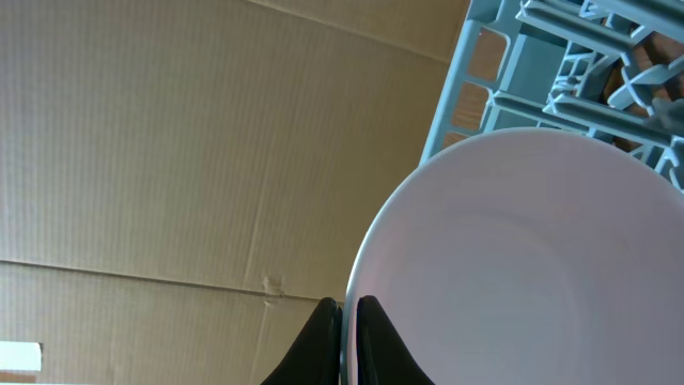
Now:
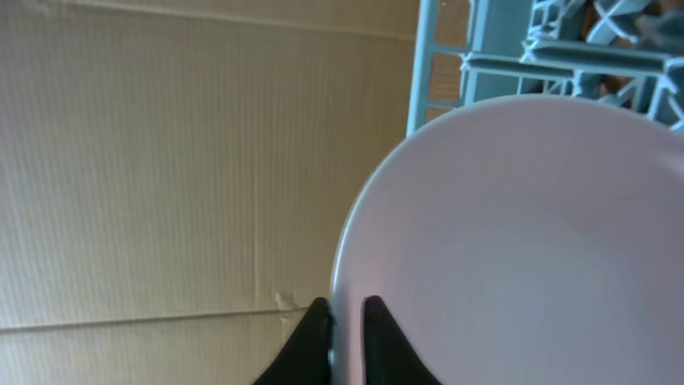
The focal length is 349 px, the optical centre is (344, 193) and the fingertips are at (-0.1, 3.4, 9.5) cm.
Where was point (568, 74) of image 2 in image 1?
[583, 128]
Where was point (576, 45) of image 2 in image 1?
[595, 106]
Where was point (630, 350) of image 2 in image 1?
out of view
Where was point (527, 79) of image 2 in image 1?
[544, 124]
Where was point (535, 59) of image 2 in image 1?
[557, 111]
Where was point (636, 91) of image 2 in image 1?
[642, 156]
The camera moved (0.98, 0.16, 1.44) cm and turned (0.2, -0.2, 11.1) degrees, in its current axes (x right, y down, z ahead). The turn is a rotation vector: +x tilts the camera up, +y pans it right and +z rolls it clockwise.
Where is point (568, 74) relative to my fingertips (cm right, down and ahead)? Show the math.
Match in image 1: (583, 128)
Lens distortion: small
Corrected for the turn = (583, 128) rotated by (-0.2, 0.2, -11.1) degrees = (568, 84)
Shift in y = 84 - 74 = 10 px
Pixels from centre = 84 - 193 = -109 px
Depth = (focal length * move down - pixels from centre * move ahead) / shift = (349 * 0.16 - (-109) * 1.44) / 10 = (55.84 - (-156.96)) / 10 = 212.8 / 10 = 21.3 cm
Right of the camera: about 13.8 cm
Down from the camera: about -7.4 cm
Offset = (right, down, depth) - fingertips = (13.8, -7.4, 21.3) - (-0.1, 3.4, 9.5) = (13.9, -10.8, 11.8) cm
Is that point where the fingertips would close? no
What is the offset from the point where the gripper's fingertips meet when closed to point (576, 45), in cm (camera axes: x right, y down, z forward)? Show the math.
Match in image 1: (595, 106)
Lens distortion: small
Corrected for the turn = (595, 106) rotated by (-0.2, 0.2, -11.1) degrees = (575, 60)
Shift in y = 60 - 45 = 15 px
Pixels from centre = 60 - 193 = -133 px
Depth = (focal length * move down - pixels from centre * move ahead) / shift = (349 * 0.16 - (-133) * 1.44) / 15 = (55.84 - (-191.52)) / 15 = 247.36 / 15 = 16.5 cm
Right of the camera: about 11.1 cm
Down from the camera: about -7.1 cm
Offset = (right, down, depth) - fingertips = (11.1, -7.1, 16.5) - (-0.1, 3.4, 9.5) = (11.2, -10.5, 7.0) cm
Is that point where the fingertips would close? no
